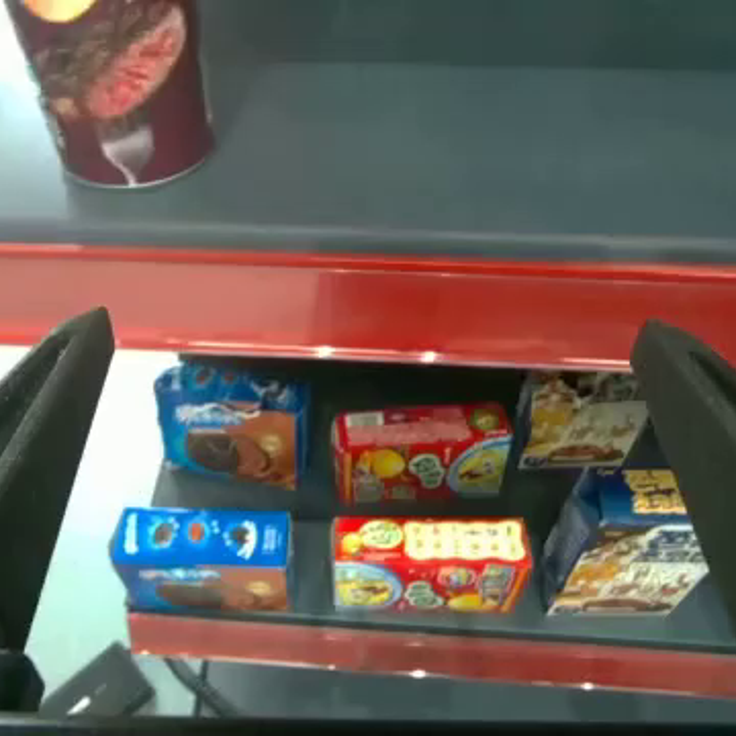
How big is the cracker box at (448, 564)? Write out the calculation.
Actual size ≈ 14.6 cm
Endpoints: (335, 563), (529, 566)
Apparent size = sqrt((529 - 335)^2 + (566 - 563)^2) = 194 px
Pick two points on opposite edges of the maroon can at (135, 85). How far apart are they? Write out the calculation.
Actual size ≈ 5.8 cm
Endpoints: (41, 97), (201, 77)
Apparent size = sqrt((201 - 41)^2 + (97 - 77)^2) = 161 px
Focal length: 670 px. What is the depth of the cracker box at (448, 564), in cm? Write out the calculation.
Depth = focal length * actual size / apparent size = 670 * 14.6 / 194 = 50.4 cm
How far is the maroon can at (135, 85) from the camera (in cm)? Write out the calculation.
Depth = focal length * actual size / apparent size = 670 * 5.8 / 161 = 24.1 cm
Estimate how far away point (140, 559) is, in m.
0.498
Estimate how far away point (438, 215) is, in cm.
24.4
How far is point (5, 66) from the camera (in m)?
0.330
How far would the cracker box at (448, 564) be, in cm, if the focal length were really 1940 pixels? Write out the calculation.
Depth = focal length * actual size / apparent size = 1940 * 14.6 / 194 = 146.0 cm
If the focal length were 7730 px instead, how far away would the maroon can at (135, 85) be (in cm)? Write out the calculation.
Depth = focal length * actual size / apparent size = 7730 * 5.8 / 161 = 278.5 cm
